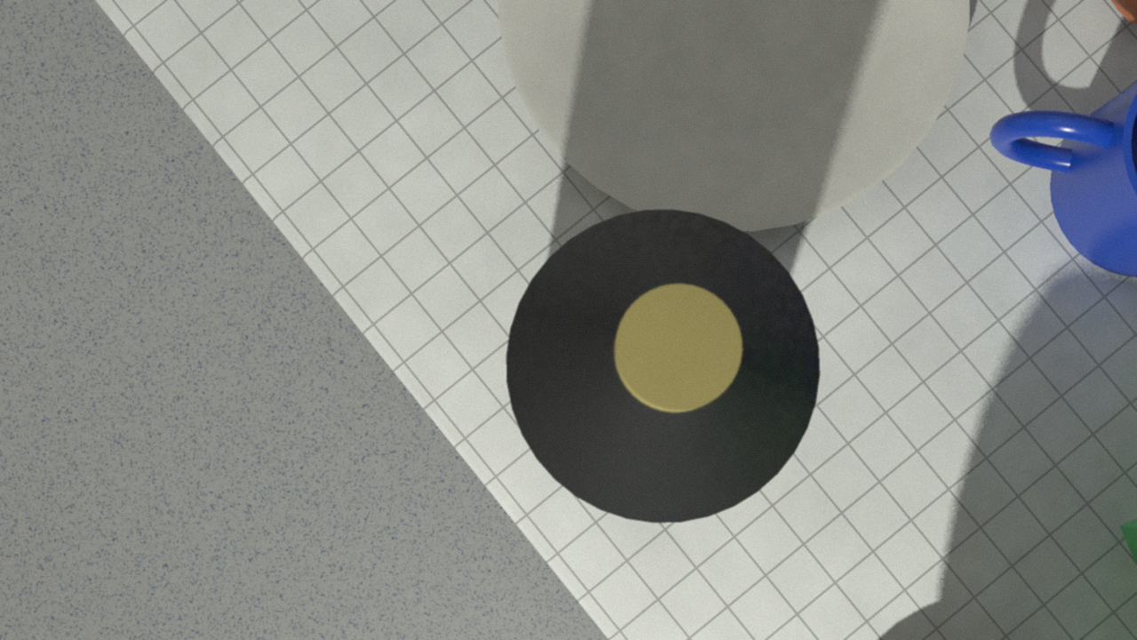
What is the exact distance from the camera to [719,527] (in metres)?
0.747

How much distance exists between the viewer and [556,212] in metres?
0.757

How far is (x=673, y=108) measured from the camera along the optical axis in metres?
0.756

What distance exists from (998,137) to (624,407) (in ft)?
0.948

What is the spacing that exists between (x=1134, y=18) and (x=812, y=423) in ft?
0.671

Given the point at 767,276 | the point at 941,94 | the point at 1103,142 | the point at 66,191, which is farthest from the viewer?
the point at 66,191

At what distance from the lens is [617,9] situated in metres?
0.760

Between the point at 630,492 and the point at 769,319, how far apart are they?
0.060 m

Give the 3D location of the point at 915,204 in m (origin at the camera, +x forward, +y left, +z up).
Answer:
(0.757, -0.141, 0.047)

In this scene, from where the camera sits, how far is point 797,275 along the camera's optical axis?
2.477 ft

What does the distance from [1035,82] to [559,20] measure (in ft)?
0.645

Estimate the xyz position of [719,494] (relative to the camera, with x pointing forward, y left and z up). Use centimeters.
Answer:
(50.7, -4.1, -4.8)

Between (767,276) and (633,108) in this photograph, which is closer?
(767,276)

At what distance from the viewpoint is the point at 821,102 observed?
2.481 feet

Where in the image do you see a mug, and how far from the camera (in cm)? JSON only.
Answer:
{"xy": [1085, 174], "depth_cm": 70.5}

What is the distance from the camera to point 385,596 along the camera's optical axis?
1.655 meters

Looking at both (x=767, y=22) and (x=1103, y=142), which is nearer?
(x=1103, y=142)

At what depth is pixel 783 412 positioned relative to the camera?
50.0cm
